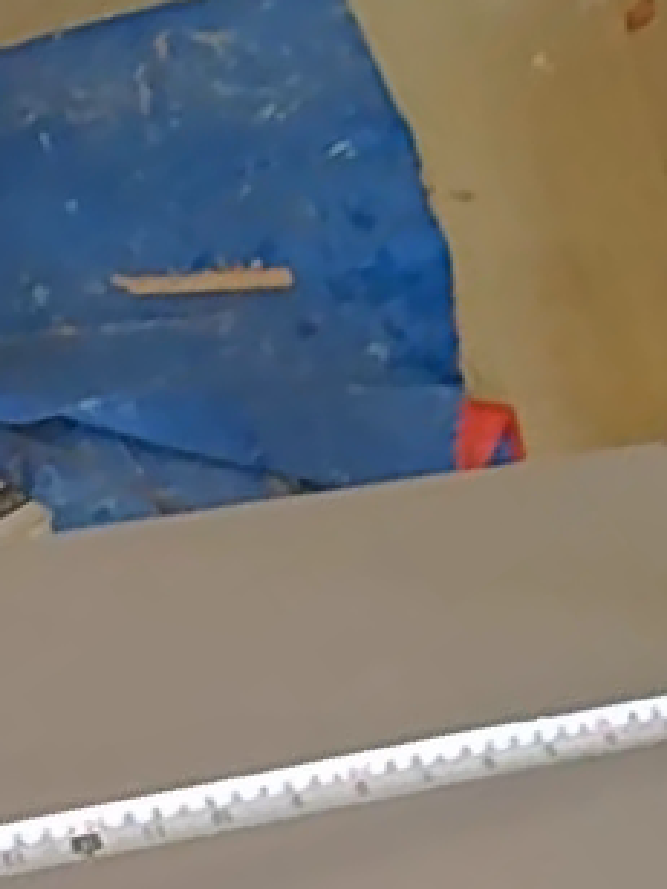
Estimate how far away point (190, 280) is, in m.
1.443
